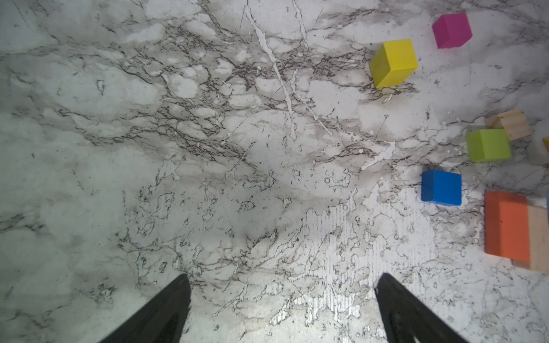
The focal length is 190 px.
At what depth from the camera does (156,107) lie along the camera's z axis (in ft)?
0.641

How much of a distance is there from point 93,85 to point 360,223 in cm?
29.9

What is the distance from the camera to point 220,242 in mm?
181

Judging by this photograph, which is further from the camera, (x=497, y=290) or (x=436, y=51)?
(x=436, y=51)

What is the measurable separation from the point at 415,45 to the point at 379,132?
11.7 centimetres

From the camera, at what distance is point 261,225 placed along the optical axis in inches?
7.30

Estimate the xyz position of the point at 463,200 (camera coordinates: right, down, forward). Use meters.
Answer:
(0.192, 0.024, 0.204)

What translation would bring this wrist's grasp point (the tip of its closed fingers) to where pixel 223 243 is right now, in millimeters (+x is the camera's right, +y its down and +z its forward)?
(-55, 9, 87)

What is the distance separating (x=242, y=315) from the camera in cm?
17.3

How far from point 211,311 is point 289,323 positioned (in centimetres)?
7.1

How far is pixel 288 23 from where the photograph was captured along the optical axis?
22.1 centimetres

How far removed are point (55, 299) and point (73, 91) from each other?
0.591 feet

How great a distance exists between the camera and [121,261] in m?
0.172

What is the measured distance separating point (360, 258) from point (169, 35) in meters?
0.295

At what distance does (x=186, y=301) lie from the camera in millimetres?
90

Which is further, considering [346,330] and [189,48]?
[189,48]

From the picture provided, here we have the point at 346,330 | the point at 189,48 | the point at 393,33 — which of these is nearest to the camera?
the point at 346,330

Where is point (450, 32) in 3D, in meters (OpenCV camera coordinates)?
(0.190, -0.152, 0.217)

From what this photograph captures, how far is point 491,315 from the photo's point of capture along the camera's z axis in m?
0.188

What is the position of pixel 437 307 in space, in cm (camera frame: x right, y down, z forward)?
(15.0, 11.9, 18.6)

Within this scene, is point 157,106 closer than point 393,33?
Yes

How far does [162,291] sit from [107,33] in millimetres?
261

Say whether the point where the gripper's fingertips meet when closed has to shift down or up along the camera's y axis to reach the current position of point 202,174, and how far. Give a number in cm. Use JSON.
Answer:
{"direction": "up", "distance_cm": 5.2}

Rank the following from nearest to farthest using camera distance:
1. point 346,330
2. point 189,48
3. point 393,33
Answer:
point 346,330 → point 189,48 → point 393,33

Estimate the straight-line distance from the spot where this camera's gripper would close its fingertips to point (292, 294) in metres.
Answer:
0.099

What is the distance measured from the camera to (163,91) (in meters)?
0.198

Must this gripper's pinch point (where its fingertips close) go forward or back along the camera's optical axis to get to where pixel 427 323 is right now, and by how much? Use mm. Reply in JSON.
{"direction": "back", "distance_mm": 29}
